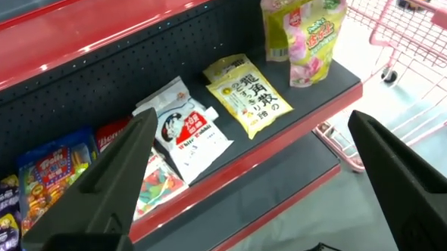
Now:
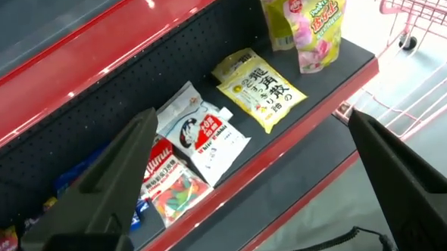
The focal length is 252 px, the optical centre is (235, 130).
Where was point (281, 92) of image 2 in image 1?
[269, 101]
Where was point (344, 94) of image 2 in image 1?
[327, 112]
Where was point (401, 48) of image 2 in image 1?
[383, 79]
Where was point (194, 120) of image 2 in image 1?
[179, 115]
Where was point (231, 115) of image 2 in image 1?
[217, 115]
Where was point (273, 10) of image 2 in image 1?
[273, 21]
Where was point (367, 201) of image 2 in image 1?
[334, 220]
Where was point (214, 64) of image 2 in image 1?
[207, 64]
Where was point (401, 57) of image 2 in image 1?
[382, 88]
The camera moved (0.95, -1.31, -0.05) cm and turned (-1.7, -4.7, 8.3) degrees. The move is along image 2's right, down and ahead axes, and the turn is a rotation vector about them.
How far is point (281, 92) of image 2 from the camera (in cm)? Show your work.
Same point in image 1: (269, 101)
Lens distortion: small
With the camera's turn undone = (269, 101) rotated by (1.7, 4.7, -8.3) degrees = (285, 87)
Disparity in y = 87 - 92 = -5 px, too small to triangulate
Depth by eye ≈ 60.1 cm
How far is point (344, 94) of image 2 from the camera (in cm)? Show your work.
Same point in image 1: (327, 112)
Lens distortion: small
With the camera's turn undone = (327, 112) rotated by (1.7, 4.7, -8.3) degrees = (347, 89)
Disparity in y = 89 - 94 = -5 px, too small to triangulate
Depth by eye ≈ 61.9 cm
